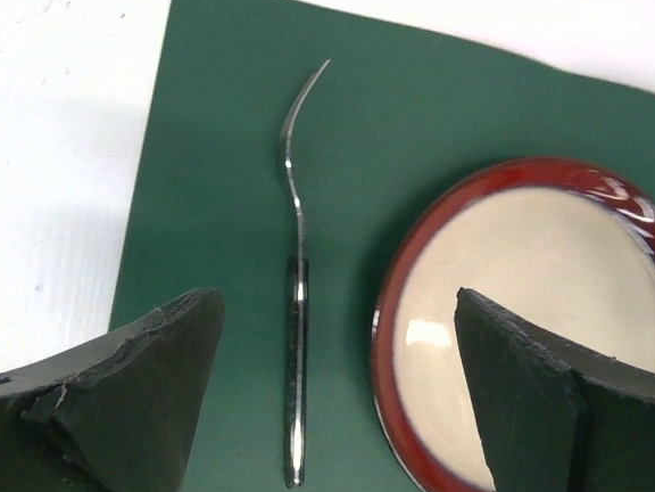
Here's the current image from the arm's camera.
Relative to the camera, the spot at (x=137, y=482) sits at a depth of 9.1cm.
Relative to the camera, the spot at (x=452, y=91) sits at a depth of 25.3cm.
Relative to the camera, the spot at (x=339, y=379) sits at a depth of 23.8cm.
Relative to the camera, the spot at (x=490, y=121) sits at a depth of 25.6cm.
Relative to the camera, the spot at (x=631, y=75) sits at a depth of 27.5cm.
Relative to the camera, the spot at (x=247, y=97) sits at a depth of 23.4cm.
